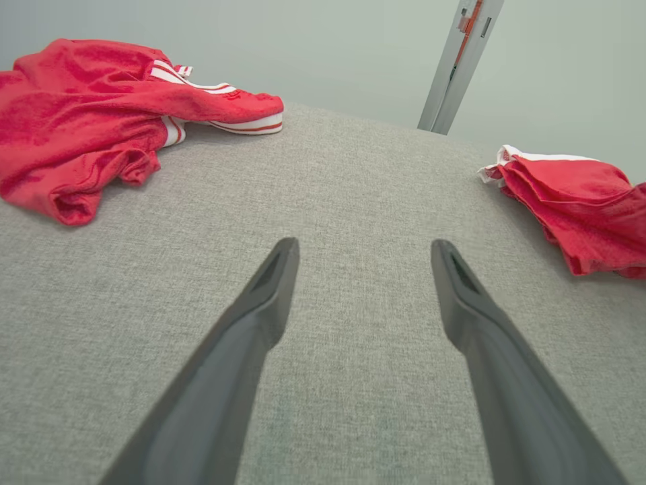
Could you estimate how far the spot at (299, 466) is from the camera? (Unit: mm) 143mm
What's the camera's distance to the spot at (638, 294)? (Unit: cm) 23.5cm
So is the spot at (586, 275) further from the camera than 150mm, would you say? yes
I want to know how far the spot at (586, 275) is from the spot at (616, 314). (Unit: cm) 3.5cm
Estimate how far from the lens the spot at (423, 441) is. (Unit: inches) 6.0in
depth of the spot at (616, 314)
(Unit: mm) 216mm
